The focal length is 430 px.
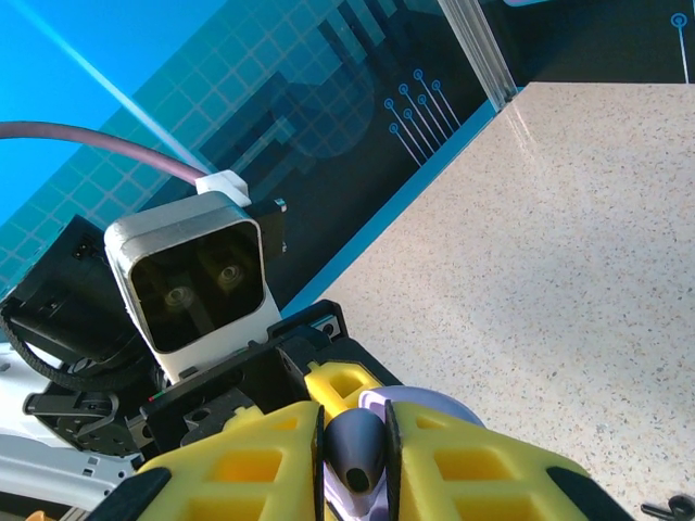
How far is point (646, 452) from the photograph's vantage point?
33.2 cm

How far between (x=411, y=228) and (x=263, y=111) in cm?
30.0

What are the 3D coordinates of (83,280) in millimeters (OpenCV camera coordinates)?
(-122, 7, 194)

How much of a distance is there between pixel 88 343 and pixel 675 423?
413 millimetres

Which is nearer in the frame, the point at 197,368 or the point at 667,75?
the point at 197,368

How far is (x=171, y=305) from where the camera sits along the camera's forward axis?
0.455ft

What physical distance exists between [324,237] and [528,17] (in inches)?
19.10

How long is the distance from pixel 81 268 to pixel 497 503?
0.655 ft

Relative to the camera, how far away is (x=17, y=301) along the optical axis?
181 mm

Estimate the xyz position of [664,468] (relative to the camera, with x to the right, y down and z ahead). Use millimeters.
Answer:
(239, 154, 319)

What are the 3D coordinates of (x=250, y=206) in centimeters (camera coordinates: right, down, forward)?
(-3.5, -2.1, 15.0)

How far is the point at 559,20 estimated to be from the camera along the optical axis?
0.61 m

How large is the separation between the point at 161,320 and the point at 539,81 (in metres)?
0.79

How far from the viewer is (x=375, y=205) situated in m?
0.81

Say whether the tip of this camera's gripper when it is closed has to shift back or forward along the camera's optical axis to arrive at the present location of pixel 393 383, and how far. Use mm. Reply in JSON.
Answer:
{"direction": "forward", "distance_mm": 55}

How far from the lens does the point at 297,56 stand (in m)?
0.66

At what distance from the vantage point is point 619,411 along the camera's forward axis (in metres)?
0.36

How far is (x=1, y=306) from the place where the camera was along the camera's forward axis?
179 millimetres

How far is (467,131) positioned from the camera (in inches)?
31.26

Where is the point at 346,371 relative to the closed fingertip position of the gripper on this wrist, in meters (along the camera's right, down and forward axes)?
(-0.002, 0.003, 0.057)

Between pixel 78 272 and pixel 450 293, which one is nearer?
pixel 78 272

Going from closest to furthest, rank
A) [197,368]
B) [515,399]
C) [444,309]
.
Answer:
[197,368]
[515,399]
[444,309]

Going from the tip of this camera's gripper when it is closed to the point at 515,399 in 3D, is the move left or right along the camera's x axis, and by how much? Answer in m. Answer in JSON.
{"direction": "right", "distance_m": 0.164}

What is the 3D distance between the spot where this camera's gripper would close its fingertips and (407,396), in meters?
0.03

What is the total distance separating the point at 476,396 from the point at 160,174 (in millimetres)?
536

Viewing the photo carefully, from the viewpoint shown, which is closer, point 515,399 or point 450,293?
point 515,399

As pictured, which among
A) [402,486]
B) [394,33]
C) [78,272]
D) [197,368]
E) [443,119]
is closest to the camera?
[402,486]
